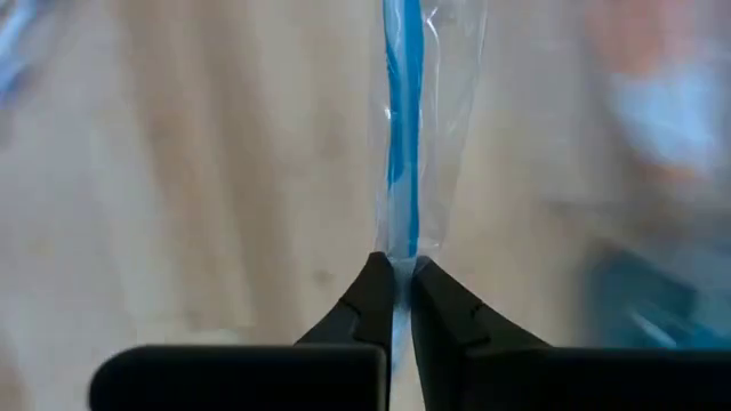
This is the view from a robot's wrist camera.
- Find the depth of pixel (275, 147). Measure in centimetres. Digits only.
= 24.1
- what is distance of pixel (709, 34) to the camera
Measure in centimetres. Digits only.
= 21.7
- Give the depth of pixel (166, 34) relative to the camera. Measure in centimetres. Digits only.
= 23.2
- What's the length of the vector from pixel (166, 34) to pixel (705, 75)? Measure in centimetres. Digits only.
= 33.0
- Q: distance between pixel (270, 53) and pixel (275, 147)? Measure in centimetres. Digits only.
= 5.9
- What depth does the camera see pixel (705, 75) at? Measure in centimetres. Digits only.
= 21.9
